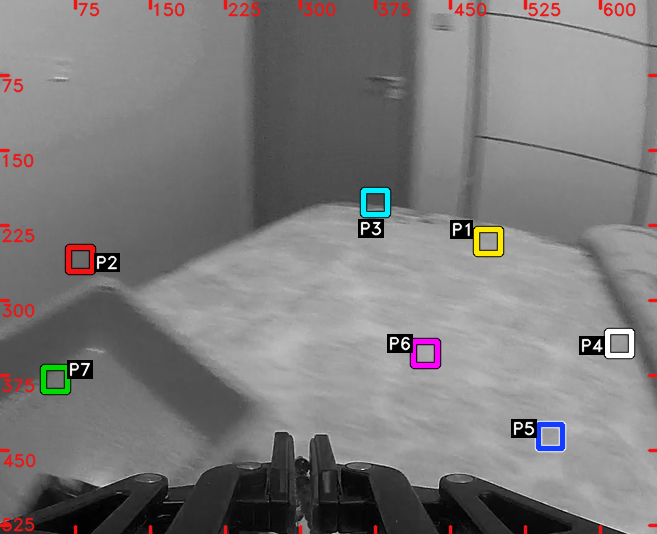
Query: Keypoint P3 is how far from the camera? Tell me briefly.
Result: Estimated at 228.8 centimeters.
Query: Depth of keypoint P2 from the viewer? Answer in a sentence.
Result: Its depth is about 150.8 centimeters.
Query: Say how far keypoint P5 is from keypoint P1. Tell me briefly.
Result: About 75.7 centimeters.
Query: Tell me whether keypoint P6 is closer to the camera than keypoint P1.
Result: yes
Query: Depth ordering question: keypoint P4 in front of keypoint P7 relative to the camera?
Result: no
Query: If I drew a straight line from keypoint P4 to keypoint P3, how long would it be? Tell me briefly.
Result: roughly 172.3 centimeters
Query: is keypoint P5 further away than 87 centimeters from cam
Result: no
